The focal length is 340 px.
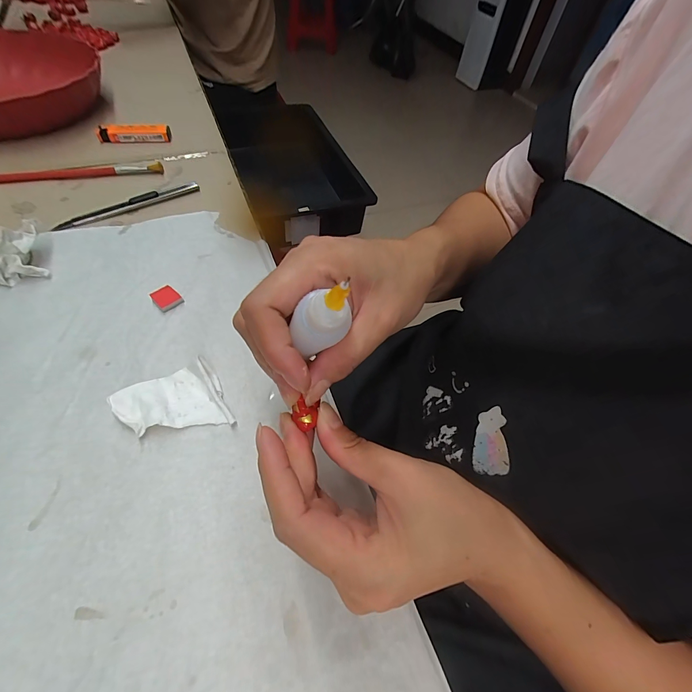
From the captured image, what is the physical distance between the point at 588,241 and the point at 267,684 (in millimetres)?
271

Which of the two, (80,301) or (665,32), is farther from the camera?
(80,301)

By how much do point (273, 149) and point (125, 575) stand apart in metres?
0.963

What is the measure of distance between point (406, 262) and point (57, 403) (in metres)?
0.246

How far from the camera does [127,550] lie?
186 millimetres

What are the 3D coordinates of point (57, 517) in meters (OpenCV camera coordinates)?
(-0.162, 0.097, 0.192)

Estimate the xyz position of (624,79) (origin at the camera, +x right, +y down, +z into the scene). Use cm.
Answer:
(15.3, -14.7, 18.7)

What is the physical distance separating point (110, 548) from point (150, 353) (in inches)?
5.01

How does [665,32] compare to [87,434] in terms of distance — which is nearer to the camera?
[665,32]

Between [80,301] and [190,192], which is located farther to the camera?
[190,192]

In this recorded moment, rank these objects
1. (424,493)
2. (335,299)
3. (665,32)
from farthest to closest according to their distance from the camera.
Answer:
(665,32), (424,493), (335,299)

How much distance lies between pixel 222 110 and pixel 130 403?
895mm

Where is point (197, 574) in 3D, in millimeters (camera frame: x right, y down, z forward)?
(-80, 123, 182)

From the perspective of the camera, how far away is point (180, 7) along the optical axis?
78.0 cm

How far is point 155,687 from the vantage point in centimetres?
15.7

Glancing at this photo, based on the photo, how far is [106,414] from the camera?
0.746ft

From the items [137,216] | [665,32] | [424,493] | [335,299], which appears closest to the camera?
[335,299]

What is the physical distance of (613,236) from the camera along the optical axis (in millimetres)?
171

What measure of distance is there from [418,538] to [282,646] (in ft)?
0.331

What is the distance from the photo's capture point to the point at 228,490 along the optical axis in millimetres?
207

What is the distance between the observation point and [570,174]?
0.216 metres

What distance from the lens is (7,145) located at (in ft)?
1.330

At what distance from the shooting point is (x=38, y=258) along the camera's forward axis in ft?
0.984
